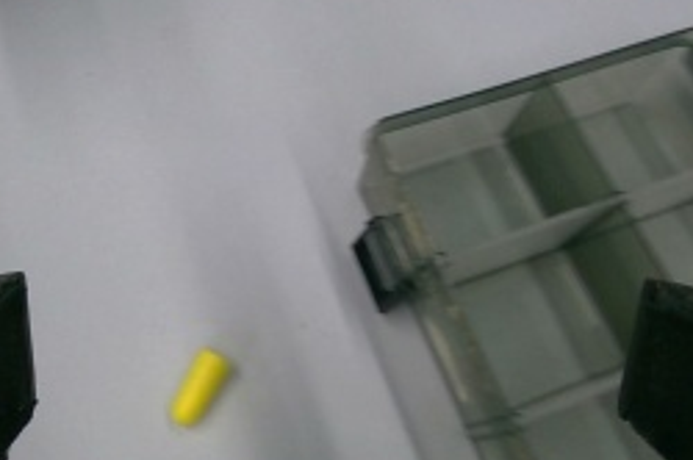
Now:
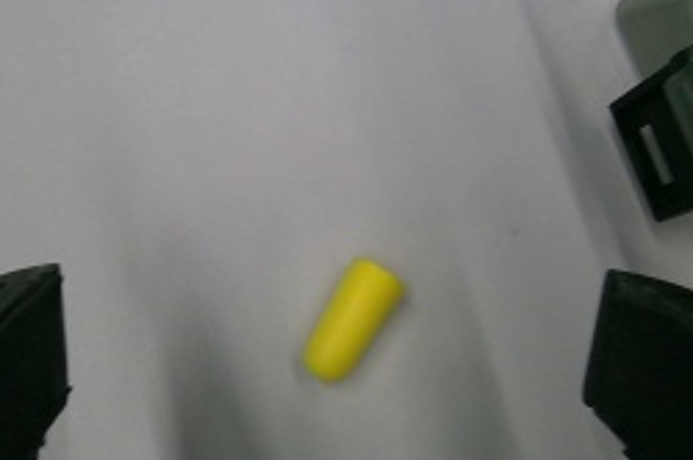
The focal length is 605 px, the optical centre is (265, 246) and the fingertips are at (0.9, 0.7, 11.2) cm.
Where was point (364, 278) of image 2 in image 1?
[206, 360]
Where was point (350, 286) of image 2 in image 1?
[197, 366]
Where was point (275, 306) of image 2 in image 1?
[150, 380]
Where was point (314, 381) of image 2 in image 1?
[178, 426]
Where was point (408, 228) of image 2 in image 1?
[236, 327]
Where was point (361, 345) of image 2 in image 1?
[206, 402]
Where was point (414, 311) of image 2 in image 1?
[241, 380]
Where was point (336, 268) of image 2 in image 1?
[188, 354]
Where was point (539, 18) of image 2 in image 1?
[314, 188]
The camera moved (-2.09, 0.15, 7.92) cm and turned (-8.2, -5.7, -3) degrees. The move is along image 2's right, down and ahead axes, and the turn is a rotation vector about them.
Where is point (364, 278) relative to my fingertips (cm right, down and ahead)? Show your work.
Match in image 1: (206, 360)
Lens distortion: small
Corrected for the turn = (206, 360) rotated by (8.2, 5.7, 3) degrees = (263, 270)
Disparity in x = 263 - 364 = -101 px
Pixels from centre = 263 - 265 = -2 px
Depth = (focal length * move right - pixels from centre * move ahead) / disparity = (605 * (-2.09) - (-2) * 7.92) / (-101) = (-1264.45 - (-15.84)) / (-101) = -1248.61 / (-101) = 12.4 cm
Right of the camera = (x - centre x) * depth / focal length = (364 - 265) * 12.4 / 605 = 2.0 cm
Down from the camera = (y - centre y) * depth / focal length = (278 - 246) * 12.4 / 605 = 0.7 cm
From the fingertips = (right, down, depth) - fingertips = (2.0, 0.7, 12.4) - (0.9, 0.7, 11.2) = (1.1, 0.0, 1.2) cm
Is that point where the fingertips would close? maybe
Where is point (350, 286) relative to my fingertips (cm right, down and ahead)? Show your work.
Match in image 1: (197, 366)
Lens distortion: small
Corrected for the turn = (197, 366) rotated by (8.2, 5.7, 3) degrees = (254, 275)
Disparity in x = 254 - 350 = -96 px
Pixels from centre = 254 - 265 = -11 px
Depth = (focal length * move right - pixels from centre * move ahead) / disparity = (605 * (-2.09) - (-11) * 7.92) / (-96) = (-1264.45 - (-87.12)) / (-96) = -1177.33 / (-96) = 12.3 cm
Right of the camera = (x - centre x) * depth / focal length = (350 - 265) * 12.3 / 605 = 1.7 cm
Down from the camera = (y - centre y) * depth / focal length = (286 - 246) * 12.3 / 605 = 0.8 cm
From the fingertips = (right, down, depth) - fingertips = (1.7, 0.8, 12.3) - (0.9, 0.7, 11.2) = (0.8, 0.1, 1.1) cm
Is that point where the fingertips would close? maybe
